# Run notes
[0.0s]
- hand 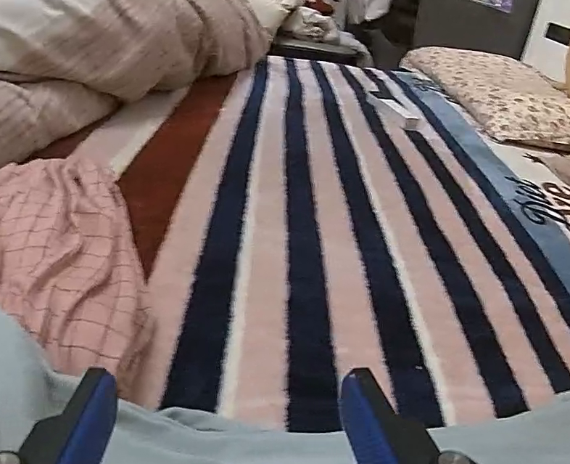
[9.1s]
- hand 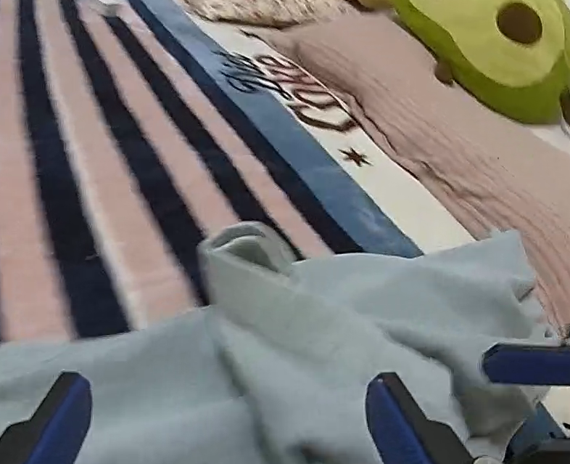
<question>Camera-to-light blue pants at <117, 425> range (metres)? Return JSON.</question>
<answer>{"value_m": 0.164}</answer>
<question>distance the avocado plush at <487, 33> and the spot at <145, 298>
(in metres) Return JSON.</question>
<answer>{"value_m": 0.664}</answer>
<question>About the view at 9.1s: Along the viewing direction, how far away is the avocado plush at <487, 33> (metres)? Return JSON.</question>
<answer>{"value_m": 0.614}</answer>
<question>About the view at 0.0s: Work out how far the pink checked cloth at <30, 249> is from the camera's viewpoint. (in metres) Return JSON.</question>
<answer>{"value_m": 0.240}</answer>
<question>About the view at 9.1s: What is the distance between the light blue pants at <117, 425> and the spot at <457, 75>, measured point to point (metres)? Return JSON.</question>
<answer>{"value_m": 0.691}</answer>
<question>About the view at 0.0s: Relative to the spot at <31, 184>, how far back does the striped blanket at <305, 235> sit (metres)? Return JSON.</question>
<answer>{"value_m": 0.112}</answer>
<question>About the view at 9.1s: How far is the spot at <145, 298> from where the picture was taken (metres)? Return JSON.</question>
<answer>{"value_m": 0.231}</answer>
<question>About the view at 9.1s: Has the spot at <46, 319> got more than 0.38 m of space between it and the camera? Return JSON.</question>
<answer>{"value": false}</answer>
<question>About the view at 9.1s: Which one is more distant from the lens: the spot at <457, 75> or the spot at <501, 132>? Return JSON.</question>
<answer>{"value": "spot at <457, 75>"}</answer>
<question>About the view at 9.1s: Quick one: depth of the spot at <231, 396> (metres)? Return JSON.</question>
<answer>{"value_m": 0.195}</answer>
